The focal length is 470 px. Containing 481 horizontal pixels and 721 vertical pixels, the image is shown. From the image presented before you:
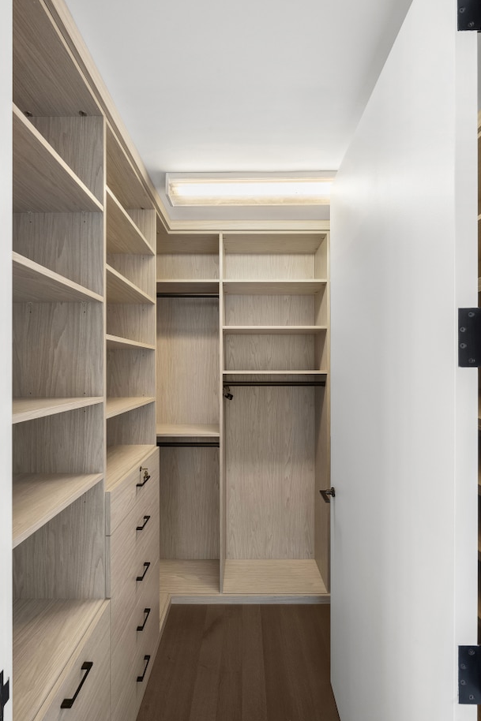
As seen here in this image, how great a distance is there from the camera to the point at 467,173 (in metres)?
0.80

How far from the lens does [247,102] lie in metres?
1.88

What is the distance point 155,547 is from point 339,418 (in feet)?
4.20

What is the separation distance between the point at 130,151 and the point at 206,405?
1.84 meters

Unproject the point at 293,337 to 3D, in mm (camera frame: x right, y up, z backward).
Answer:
(376, 165, -3344)

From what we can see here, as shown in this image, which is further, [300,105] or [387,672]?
[300,105]

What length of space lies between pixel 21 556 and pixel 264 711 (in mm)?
1240

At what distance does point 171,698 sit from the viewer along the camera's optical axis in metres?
2.07

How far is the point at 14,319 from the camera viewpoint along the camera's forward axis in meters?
1.65

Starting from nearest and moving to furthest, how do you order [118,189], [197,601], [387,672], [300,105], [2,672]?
[2,672], [387,672], [300,105], [118,189], [197,601]

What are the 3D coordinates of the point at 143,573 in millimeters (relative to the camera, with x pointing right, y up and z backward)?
(-442, -969, -2137)

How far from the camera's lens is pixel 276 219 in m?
2.88

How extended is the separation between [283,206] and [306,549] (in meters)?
2.32

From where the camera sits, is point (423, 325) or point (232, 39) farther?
point (232, 39)

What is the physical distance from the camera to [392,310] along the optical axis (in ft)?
3.87

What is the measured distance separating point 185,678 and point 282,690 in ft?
1.49

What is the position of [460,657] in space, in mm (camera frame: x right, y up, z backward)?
(378, -509, -802)

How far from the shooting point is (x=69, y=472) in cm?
167

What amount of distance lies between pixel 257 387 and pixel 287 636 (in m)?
1.55

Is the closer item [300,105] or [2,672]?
[2,672]

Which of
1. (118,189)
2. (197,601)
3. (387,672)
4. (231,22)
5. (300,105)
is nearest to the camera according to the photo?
(387,672)

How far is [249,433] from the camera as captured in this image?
3.37 metres

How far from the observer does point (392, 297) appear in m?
1.17
